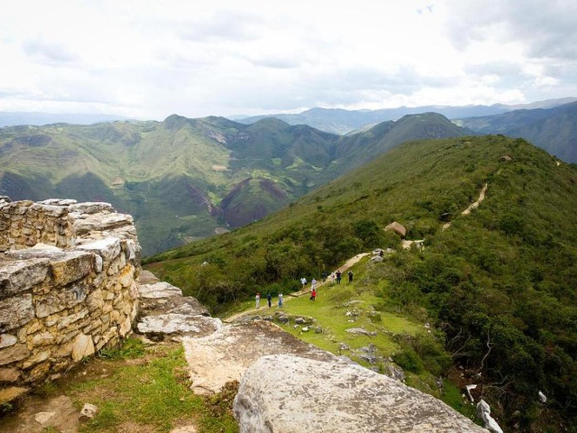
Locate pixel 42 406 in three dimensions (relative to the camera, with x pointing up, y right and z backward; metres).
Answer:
(-3.64, -4.72, -7.13)

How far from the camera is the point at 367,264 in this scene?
116 ft

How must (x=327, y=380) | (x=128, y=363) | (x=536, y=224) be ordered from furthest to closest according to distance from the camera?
(x=536, y=224) > (x=128, y=363) > (x=327, y=380)

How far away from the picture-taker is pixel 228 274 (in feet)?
129

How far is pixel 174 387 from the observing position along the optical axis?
320 inches

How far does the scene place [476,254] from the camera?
3793cm

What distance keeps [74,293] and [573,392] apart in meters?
31.3

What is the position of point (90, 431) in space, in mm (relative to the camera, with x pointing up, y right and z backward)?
(-3839, -3543, -6641)

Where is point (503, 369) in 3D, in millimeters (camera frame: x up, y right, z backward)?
(-9838, 13812, -24190)

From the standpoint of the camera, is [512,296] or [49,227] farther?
[512,296]

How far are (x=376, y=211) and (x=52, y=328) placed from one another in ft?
175

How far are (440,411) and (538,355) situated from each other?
25.1 meters

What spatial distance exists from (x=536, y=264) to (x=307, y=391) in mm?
43052

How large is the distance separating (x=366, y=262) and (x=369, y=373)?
100 ft

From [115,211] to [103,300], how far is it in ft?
41.1

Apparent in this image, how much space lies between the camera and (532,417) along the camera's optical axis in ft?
73.7

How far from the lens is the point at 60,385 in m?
7.81

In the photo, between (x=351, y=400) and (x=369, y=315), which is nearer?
(x=351, y=400)

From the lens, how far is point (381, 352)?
18150 mm

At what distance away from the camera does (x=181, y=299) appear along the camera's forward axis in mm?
14429

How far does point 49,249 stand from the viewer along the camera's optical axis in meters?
9.20

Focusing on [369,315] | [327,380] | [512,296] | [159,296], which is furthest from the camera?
[512,296]

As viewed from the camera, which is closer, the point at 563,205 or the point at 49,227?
the point at 49,227
